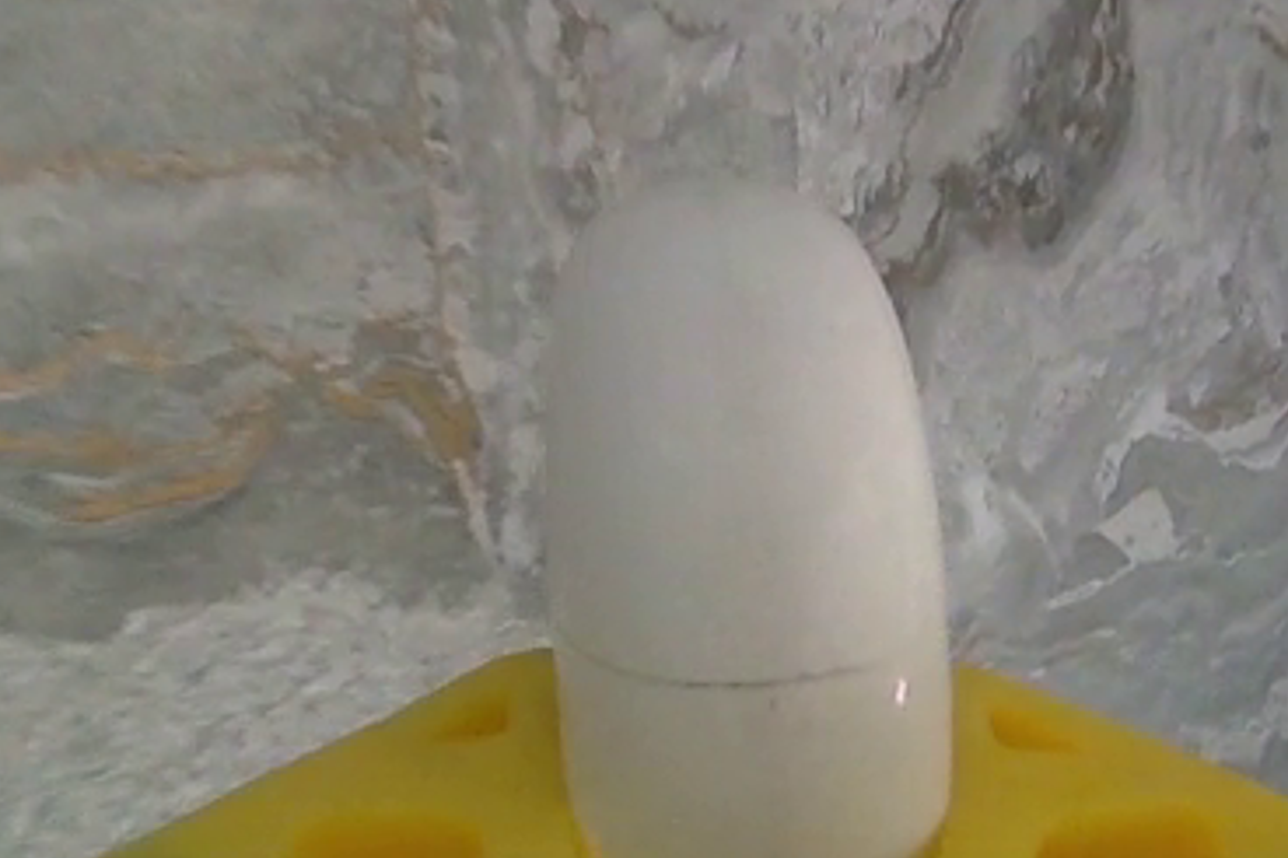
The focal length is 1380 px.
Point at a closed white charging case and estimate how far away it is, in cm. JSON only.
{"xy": [747, 516], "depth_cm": 6.3}
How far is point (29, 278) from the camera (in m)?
0.203
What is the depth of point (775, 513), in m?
0.063
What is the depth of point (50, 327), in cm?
20.4
